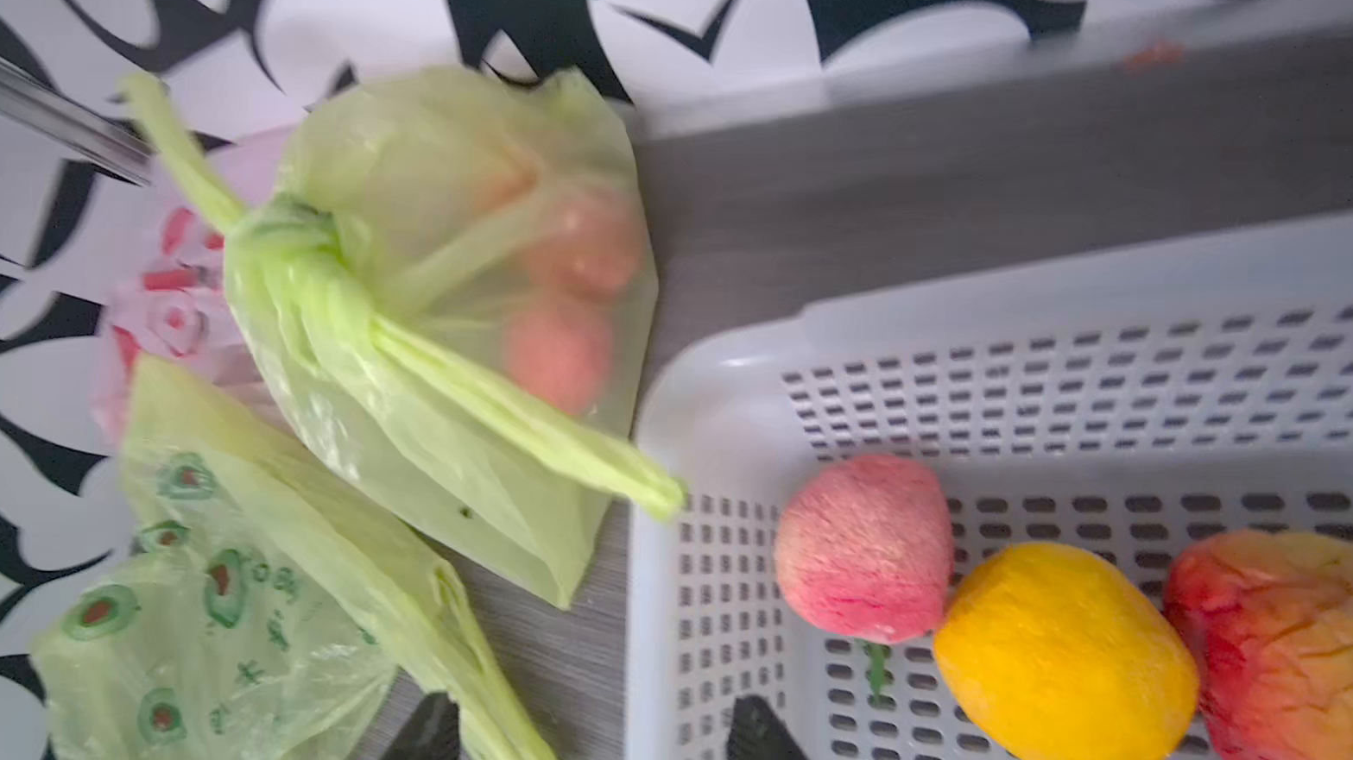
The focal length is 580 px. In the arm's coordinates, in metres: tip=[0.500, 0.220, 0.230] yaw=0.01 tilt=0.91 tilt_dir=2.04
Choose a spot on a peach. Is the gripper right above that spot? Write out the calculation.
Peach: pixel (558, 351)
Spot straight below the gripper: (834, 648)
Error right in the picture ~ -0.107 m
Error up in the picture ~ 0.129 m
Picture right, in the arm's axes = (cos(yaw), sin(yaw)) = (cos(0.01), sin(0.01)) = (1.000, 0.010)
Picture up, in the arm's axes = (-sin(yaw), cos(yaw)) = (-0.010, 1.000)
Move = error right * picture right + error up * picture up = -0.107 * (1.000, 0.010) + 0.129 * (-0.010, 1.000) = (-0.108, 0.128) m
Target = tip + move = (0.500, 0.220) + (-0.108, 0.128) = (0.392, 0.348) m
Length of the move = sqrt((-0.108)**2 + 0.128**2) = 0.167 m
Lined up (within 0.02 m)? 0.167 >= 0.02, so no
